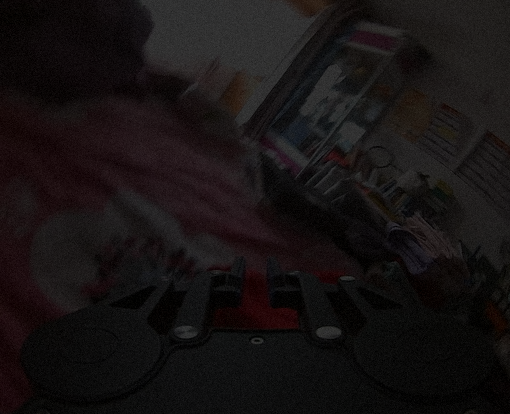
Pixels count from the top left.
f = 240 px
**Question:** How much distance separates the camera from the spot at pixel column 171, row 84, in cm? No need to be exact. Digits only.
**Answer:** 67

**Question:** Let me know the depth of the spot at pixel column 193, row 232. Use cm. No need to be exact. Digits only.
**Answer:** 27

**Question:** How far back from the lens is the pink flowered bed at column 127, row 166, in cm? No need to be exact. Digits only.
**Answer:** 28

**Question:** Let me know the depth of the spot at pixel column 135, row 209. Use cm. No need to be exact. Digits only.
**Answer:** 23

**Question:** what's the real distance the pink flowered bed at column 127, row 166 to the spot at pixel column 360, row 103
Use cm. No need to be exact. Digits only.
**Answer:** 182

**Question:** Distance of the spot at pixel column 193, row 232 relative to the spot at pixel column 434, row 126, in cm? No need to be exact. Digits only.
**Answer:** 196

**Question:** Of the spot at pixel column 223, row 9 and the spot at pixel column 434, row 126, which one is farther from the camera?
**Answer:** spot at pixel column 223, row 9

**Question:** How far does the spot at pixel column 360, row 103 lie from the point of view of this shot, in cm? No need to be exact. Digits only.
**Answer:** 163

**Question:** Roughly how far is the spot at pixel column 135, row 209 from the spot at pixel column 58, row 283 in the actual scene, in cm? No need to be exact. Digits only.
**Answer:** 12

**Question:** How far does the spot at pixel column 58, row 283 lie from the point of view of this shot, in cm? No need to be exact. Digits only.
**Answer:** 12

